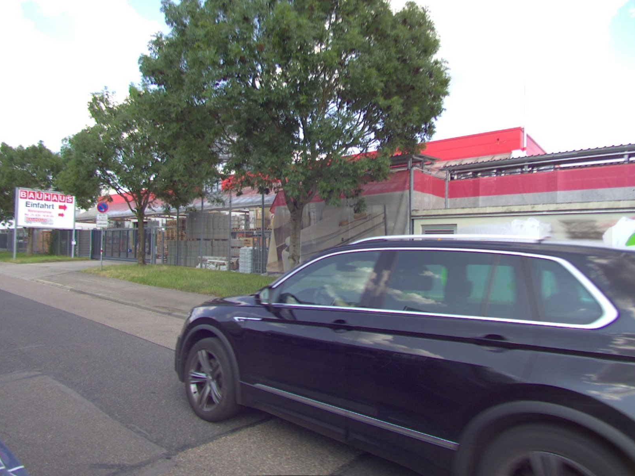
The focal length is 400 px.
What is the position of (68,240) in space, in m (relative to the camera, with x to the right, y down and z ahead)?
(-22.93, 0.20, 35.33)

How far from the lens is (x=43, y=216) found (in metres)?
30.9

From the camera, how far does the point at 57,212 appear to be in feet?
104

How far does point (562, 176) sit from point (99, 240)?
31444mm

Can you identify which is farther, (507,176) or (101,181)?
(101,181)

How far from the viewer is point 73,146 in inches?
675

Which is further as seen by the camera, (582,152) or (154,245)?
(154,245)

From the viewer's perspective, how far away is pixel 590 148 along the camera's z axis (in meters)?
13.4

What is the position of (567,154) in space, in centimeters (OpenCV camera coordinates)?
(835, -274, 1370)

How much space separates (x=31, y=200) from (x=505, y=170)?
3319 cm

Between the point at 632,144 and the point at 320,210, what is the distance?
1030 centimetres

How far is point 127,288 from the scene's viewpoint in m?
13.6

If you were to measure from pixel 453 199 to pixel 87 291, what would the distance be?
13906mm

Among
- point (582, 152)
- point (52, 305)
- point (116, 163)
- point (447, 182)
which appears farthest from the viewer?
point (116, 163)

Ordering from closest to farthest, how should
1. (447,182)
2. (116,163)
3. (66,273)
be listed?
(447,182) → (116,163) → (66,273)

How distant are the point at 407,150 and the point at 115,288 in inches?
430

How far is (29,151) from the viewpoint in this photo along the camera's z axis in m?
33.7

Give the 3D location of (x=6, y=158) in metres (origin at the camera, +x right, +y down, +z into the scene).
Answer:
(-25.05, -6.27, 30.69)

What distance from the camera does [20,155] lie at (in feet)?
102

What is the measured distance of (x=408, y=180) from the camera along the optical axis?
13.9m

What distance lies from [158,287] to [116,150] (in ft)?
26.2

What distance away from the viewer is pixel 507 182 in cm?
1484

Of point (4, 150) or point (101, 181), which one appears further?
point (4, 150)
